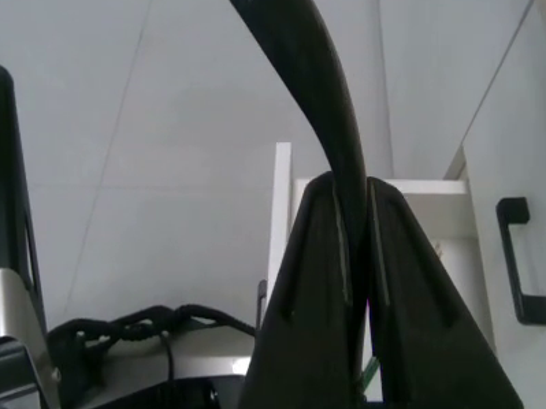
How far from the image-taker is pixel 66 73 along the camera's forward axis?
1.56 metres

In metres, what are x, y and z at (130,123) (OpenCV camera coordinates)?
(-0.433, -0.249, 1.426)

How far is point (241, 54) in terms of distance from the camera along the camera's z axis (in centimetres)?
147.2

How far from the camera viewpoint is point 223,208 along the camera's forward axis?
1.25 m

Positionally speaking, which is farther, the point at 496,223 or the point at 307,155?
the point at 307,155

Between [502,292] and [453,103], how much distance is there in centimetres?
26.0

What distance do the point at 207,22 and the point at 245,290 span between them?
96.0 cm

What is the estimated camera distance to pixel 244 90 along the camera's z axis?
1.40 m

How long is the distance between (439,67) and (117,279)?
96.1cm

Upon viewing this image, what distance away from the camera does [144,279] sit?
3.933 feet

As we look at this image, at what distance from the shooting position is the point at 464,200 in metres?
0.54

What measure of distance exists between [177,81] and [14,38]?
670 millimetres

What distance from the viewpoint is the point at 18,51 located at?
1.64 m

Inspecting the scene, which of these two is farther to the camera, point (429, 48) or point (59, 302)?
point (59, 302)

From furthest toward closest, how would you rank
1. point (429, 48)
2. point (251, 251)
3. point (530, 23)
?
point (251, 251), point (429, 48), point (530, 23)

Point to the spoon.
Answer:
(292, 52)

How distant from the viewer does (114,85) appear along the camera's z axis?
4.938 ft

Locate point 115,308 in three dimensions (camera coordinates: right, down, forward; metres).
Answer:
(-0.394, 0.264, 1.176)
